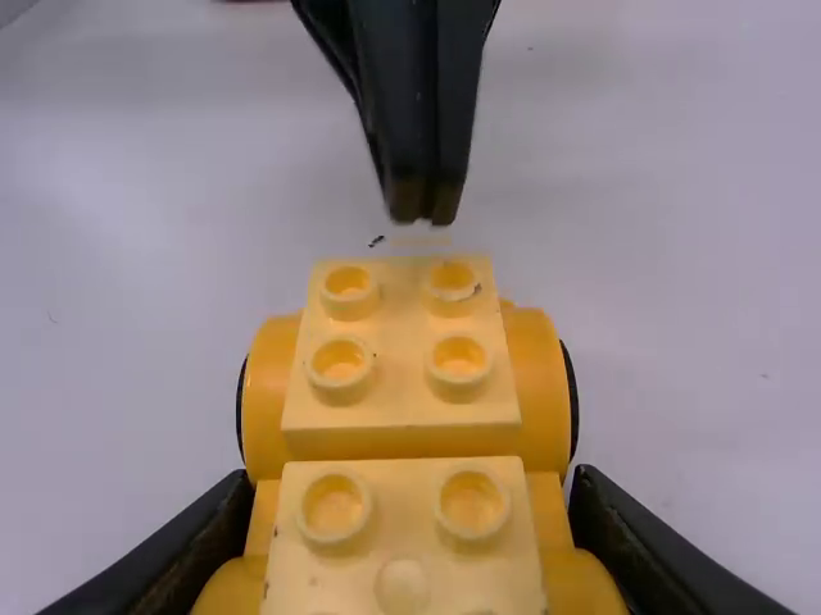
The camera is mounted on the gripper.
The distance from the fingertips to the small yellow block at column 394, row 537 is 35 mm.
